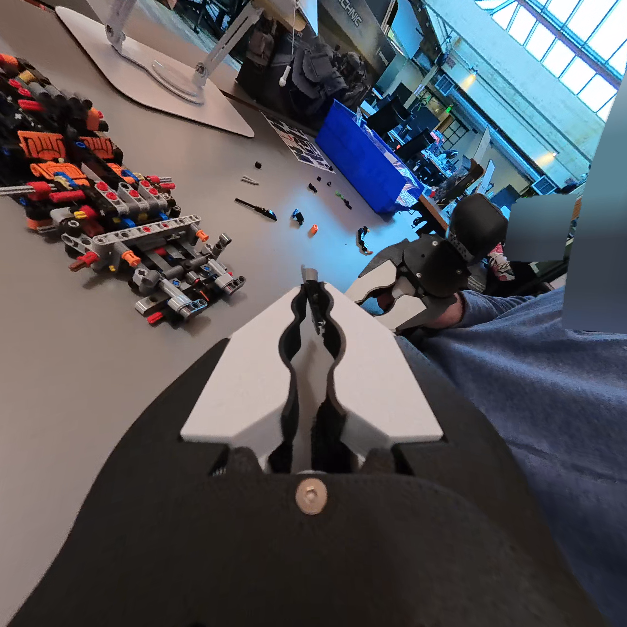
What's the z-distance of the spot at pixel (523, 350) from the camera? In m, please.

About 0.232 m.

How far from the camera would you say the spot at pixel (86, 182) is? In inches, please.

About 7.1 in.

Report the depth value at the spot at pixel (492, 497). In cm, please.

About 5.2 cm.

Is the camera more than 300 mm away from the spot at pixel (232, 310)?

No.

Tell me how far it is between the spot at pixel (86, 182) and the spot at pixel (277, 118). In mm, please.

About 591 mm.

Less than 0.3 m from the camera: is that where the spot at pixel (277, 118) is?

No.

